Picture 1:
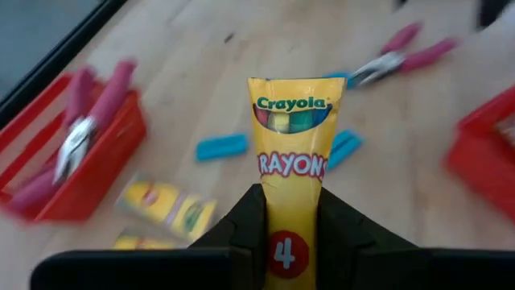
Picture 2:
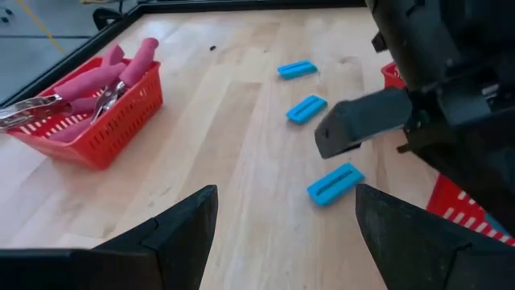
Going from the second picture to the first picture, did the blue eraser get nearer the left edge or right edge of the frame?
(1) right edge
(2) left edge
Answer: 2
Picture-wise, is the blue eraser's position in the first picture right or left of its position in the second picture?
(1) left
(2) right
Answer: 1
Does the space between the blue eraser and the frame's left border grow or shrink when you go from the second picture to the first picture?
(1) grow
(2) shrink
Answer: 2
